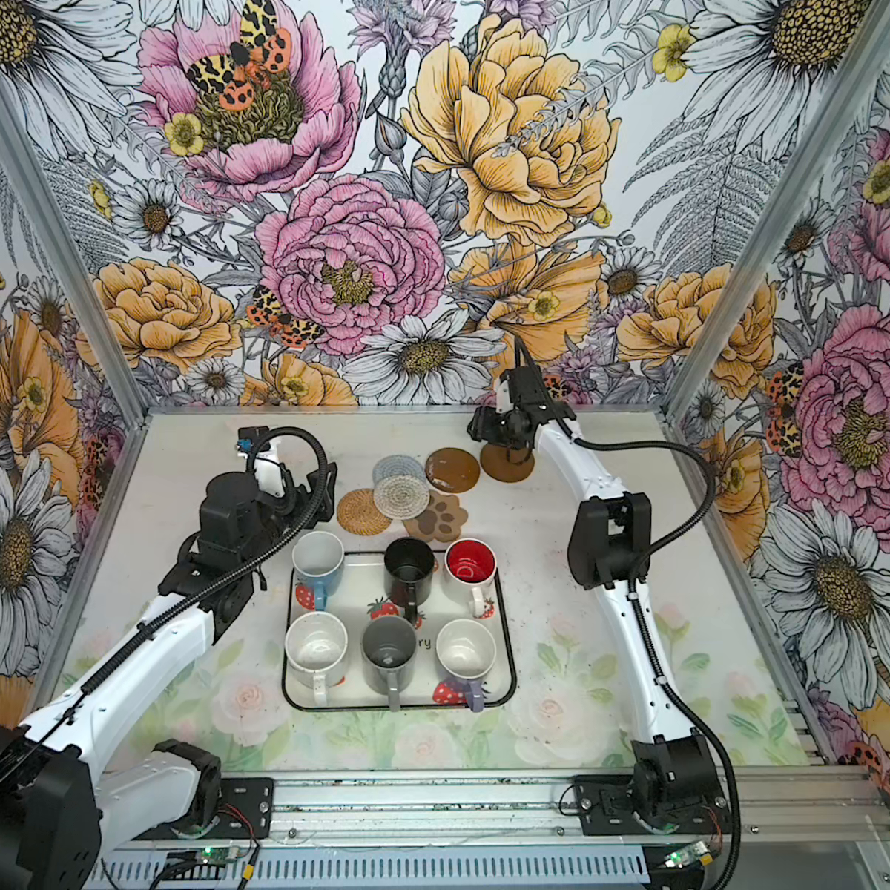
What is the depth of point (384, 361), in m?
1.19
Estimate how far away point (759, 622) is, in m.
0.98
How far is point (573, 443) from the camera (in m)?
0.84
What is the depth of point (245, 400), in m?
1.28
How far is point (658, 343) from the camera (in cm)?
116.6
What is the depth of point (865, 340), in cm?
79.9
